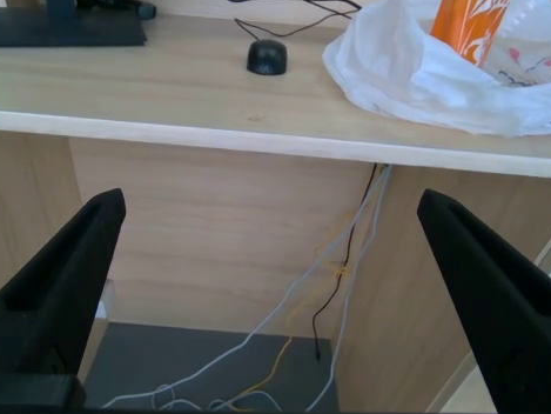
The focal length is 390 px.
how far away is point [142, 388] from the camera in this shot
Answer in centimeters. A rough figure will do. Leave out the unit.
104
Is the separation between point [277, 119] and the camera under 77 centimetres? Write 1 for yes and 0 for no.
1
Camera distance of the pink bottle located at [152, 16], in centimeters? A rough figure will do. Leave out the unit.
can't see any pink bottle
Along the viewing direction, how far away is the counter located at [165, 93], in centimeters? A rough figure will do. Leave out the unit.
39
